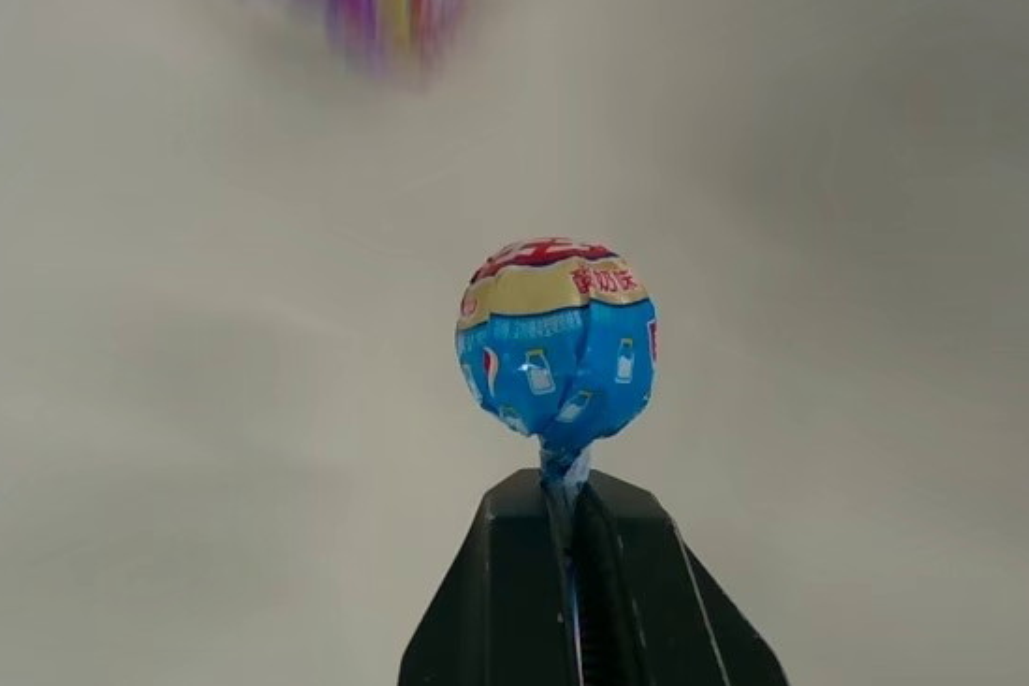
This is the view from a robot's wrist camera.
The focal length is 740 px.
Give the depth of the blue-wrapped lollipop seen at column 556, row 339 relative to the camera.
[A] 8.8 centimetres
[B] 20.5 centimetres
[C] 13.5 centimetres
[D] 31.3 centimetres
[A]
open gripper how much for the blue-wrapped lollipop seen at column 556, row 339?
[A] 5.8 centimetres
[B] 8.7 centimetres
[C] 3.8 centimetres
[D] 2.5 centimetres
[D]
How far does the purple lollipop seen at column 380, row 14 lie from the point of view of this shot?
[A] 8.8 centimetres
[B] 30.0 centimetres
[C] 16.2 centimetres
[C]
